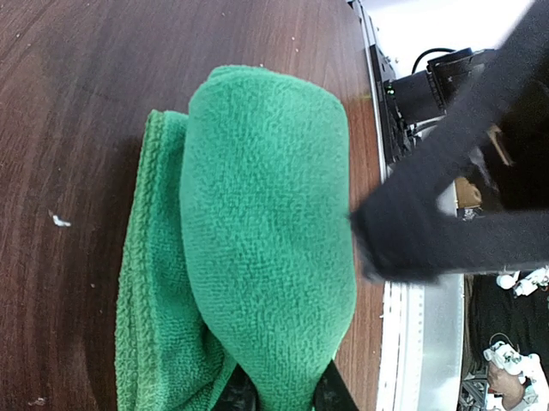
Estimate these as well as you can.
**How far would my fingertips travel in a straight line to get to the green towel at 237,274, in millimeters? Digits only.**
47

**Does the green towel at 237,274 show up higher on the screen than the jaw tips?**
yes

